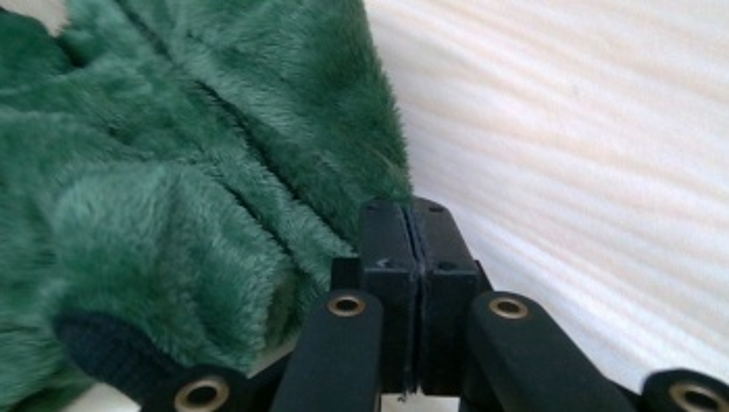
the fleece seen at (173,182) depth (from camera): 10.1 centimeters
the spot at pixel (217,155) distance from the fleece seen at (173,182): 2.4 centimeters
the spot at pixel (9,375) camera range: 10.9 centimeters
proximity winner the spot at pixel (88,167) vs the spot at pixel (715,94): the spot at pixel (88,167)
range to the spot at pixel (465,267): 7.8 centimeters
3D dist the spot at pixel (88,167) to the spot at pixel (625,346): 15.5 centimeters
